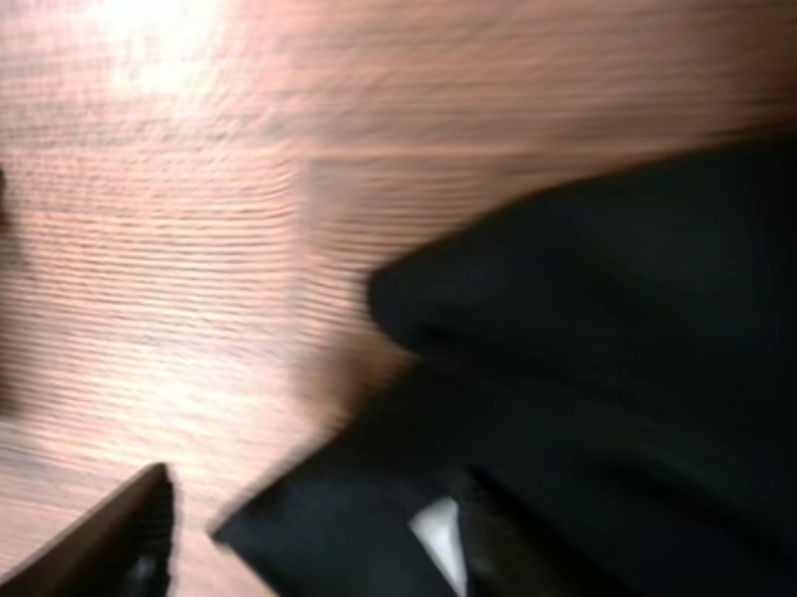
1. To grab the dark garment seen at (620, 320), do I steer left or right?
right
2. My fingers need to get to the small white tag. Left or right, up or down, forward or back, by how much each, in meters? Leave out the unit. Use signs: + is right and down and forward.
(0.031, 0.040, 0.028)
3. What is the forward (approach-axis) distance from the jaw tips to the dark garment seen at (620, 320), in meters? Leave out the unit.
0.021
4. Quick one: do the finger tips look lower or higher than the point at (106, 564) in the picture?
higher
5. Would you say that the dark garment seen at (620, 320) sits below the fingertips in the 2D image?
no
